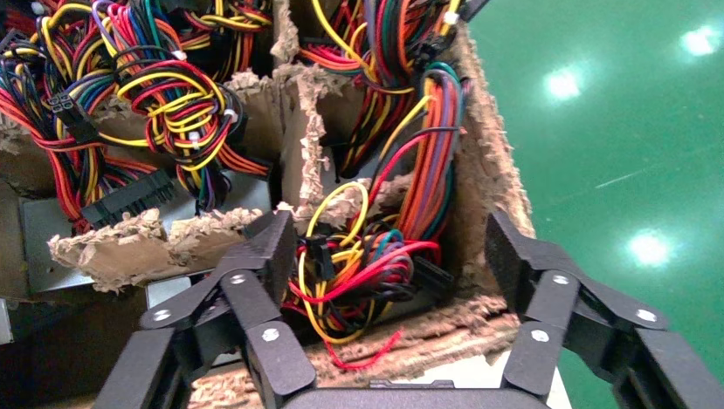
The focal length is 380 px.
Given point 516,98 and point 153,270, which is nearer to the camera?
point 153,270

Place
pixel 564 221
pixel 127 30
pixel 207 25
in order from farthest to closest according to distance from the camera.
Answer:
pixel 564 221
pixel 207 25
pixel 127 30

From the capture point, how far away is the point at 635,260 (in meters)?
1.09

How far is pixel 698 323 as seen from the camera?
1.05 meters

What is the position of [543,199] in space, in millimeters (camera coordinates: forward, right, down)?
(1130, 543, -16)

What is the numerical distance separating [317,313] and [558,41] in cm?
146.1

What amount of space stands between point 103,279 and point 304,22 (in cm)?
19.1

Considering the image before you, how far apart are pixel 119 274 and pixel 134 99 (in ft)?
0.30

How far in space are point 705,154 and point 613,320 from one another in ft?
5.11

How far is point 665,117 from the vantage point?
4.116 ft

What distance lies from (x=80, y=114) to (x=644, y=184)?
1.43 m

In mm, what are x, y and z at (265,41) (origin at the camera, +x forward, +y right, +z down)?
(245, -62, -105)

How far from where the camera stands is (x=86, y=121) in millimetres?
165

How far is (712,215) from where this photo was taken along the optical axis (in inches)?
45.58

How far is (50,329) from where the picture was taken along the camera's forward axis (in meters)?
0.36

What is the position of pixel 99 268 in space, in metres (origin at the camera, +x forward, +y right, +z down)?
(0.189, -0.131, 0.032)

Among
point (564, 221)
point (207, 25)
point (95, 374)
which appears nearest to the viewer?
point (207, 25)

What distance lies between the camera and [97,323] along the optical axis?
0.36 m

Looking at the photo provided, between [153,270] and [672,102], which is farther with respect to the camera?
[672,102]

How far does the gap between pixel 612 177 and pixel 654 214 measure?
16.2cm

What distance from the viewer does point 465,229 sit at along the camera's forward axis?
0.21m

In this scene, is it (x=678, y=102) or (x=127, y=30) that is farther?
(x=678, y=102)

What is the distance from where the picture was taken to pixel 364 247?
190 mm
